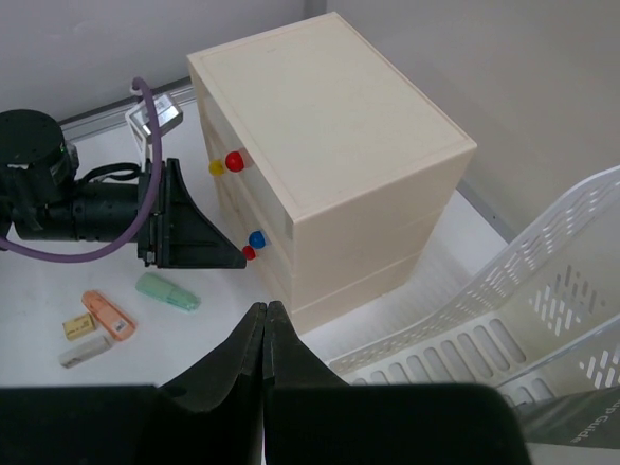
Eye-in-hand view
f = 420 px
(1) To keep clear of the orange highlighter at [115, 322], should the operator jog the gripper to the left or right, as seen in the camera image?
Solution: right
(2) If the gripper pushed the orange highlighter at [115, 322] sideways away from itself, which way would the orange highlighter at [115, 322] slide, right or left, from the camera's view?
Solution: left
